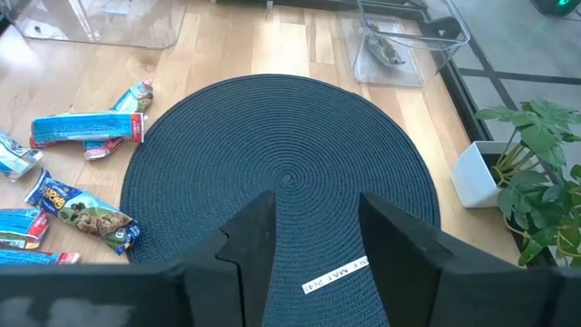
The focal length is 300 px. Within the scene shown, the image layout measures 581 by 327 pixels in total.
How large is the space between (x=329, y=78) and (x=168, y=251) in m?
0.35

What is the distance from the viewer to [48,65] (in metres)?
0.42

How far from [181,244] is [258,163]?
132mm

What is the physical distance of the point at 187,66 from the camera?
452 millimetres

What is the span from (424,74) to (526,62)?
2.21 meters

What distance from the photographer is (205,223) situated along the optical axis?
32.3cm

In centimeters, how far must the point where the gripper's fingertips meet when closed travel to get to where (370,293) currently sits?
24.4

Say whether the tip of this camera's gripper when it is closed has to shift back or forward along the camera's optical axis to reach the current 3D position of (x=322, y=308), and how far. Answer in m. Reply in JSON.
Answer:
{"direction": "forward", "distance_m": 0.184}

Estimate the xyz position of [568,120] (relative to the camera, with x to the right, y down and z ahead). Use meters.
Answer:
(0.286, -0.044, 0.297)

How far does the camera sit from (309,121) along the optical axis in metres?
0.42

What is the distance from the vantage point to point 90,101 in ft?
1.28

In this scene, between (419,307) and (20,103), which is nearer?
(419,307)

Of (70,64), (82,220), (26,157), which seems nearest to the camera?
(82,220)

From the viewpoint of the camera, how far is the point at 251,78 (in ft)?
1.49

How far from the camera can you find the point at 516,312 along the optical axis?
42mm

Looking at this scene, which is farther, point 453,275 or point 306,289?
point 306,289

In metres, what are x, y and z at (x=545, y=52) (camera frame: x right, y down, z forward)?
(1.896, -0.823, 2.153)

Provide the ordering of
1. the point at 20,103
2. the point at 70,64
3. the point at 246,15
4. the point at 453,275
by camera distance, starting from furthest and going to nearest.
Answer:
1. the point at 246,15
2. the point at 70,64
3. the point at 20,103
4. the point at 453,275

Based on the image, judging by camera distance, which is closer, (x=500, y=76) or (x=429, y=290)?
(x=429, y=290)

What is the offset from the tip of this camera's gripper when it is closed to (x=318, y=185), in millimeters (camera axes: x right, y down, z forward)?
(24, 10, 260)

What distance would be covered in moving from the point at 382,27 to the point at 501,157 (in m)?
0.35

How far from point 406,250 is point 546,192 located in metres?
0.31

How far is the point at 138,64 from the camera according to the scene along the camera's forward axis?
441mm

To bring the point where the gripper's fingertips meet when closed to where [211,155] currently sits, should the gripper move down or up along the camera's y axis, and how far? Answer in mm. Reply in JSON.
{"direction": "up", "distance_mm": 28}

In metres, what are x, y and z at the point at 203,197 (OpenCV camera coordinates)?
(-0.101, 0.040, 0.339)

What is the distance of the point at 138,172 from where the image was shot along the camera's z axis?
1.133 ft

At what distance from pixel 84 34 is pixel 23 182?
0.859 ft
